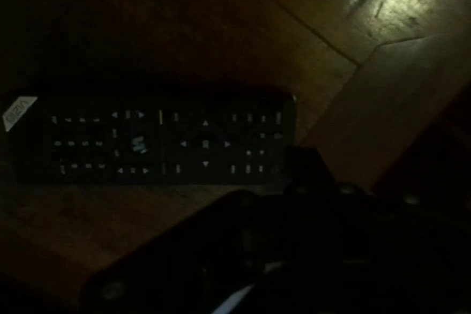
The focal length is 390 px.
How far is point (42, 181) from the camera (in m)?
0.23
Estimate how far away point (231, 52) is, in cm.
22.8
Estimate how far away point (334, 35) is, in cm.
22.7
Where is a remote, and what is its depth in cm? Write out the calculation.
Position in the image: (149, 140)
Endpoints: (8, 139), (293, 138)
Size in the image = sqrt((293 - 8)^2 + (139 - 138)^2) = 285 px
Real size ≈ 15.8 cm
Depth = focal length * real size / size in the image = 390 * 15.8 / 285 = 21.6 cm
